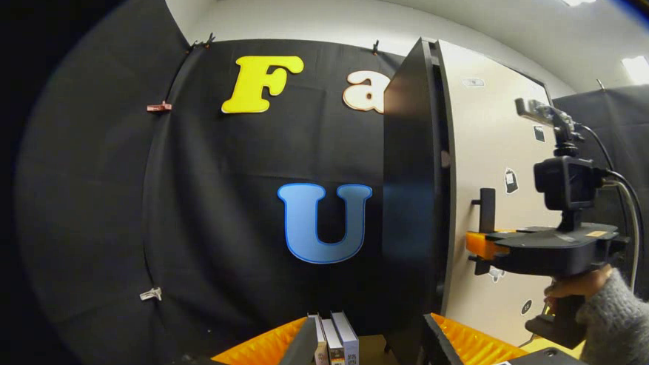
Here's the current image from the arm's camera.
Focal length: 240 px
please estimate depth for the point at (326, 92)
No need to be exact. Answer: About 867 millimetres
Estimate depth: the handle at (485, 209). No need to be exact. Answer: About 301 millimetres
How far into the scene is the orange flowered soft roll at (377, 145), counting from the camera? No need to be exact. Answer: Not in this picture
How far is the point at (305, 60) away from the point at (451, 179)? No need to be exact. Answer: About 839 millimetres
